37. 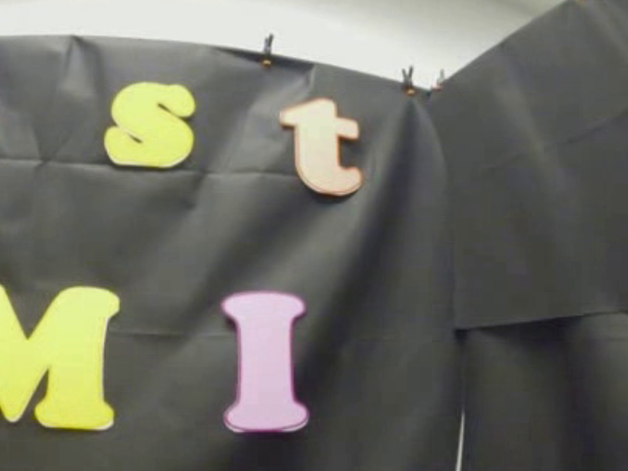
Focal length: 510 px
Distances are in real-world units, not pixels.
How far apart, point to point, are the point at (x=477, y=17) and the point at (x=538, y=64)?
approx 170.6 centimeters

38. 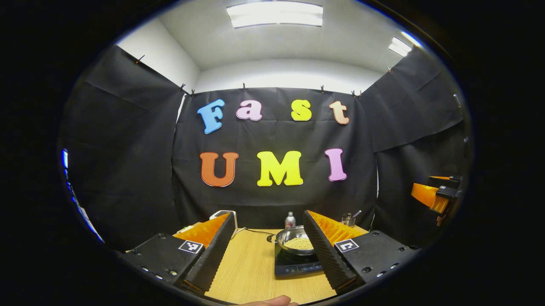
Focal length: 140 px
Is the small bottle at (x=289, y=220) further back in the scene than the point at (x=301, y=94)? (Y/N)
N

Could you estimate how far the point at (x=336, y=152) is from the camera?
That's 100.3 centimeters.

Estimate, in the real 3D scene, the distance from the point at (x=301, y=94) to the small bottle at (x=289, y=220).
Best guess: 121.1 centimeters.

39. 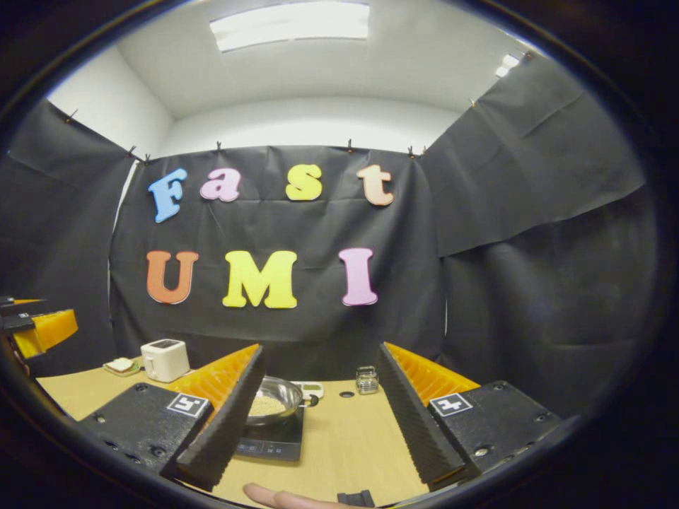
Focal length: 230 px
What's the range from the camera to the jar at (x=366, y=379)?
Roughly 70.3 centimeters from the viewpoint.

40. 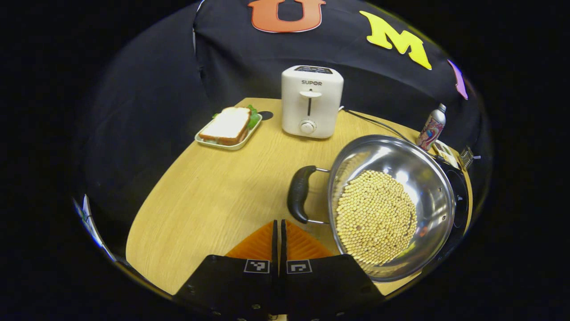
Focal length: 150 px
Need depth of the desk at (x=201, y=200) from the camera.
Around 19.4 centimeters.

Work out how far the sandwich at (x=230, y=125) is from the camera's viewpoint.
About 27.4 centimeters.

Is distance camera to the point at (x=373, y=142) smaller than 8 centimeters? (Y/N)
N

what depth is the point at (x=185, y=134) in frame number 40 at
Maybe 47.2 centimeters.

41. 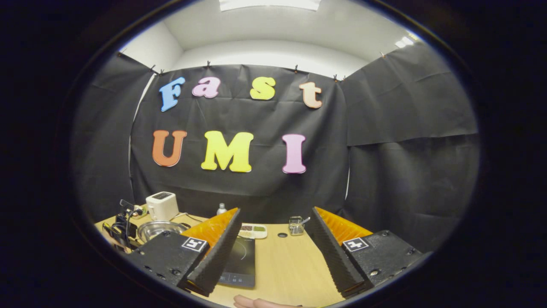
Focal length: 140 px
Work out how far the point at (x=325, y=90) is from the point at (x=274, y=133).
The distance is about 69.5 centimeters.

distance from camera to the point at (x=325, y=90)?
About 105.4 centimeters from the camera.

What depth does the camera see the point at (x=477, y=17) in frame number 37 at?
That's 239.8 centimeters.

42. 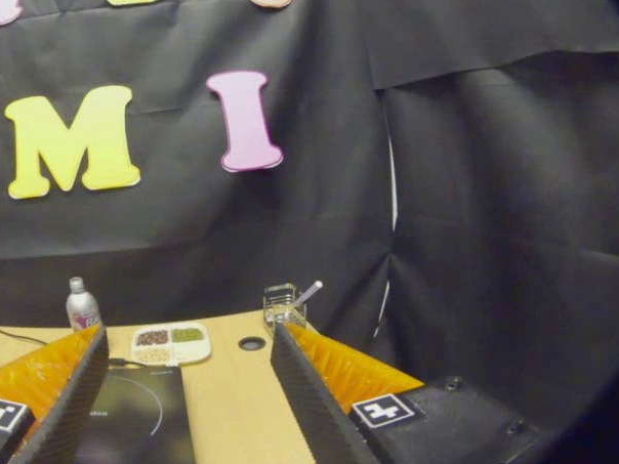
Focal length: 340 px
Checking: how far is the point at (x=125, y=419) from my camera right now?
The depth is 33.5 centimeters.

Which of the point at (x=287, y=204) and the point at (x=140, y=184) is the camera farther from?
The point at (x=287, y=204) is further.

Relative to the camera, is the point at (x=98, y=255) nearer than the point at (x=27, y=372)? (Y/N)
N

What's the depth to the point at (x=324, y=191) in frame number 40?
The depth is 21.5 centimeters.

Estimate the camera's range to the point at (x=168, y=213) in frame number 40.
I'd say 16.8 centimeters.

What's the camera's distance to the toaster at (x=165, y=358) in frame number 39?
About 57.1 centimeters from the camera.

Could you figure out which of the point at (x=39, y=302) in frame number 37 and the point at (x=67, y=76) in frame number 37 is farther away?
The point at (x=67, y=76) in frame number 37, it's more distant.

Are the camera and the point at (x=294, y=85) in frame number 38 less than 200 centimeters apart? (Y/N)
Y

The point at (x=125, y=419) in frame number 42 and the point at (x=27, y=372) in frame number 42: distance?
~37.8 centimeters

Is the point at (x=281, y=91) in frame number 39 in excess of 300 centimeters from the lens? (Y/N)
N

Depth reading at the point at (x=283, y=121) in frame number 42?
Looks like 83.6 centimeters.

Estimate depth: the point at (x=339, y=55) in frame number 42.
86.9 centimeters, roughly.

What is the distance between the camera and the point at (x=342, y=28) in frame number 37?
Its depth is about 172.0 centimeters.

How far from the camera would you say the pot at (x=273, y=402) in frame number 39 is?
It's roughly 49.6 centimeters from the lens.

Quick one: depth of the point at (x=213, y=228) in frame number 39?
Maybe 105.8 centimeters.

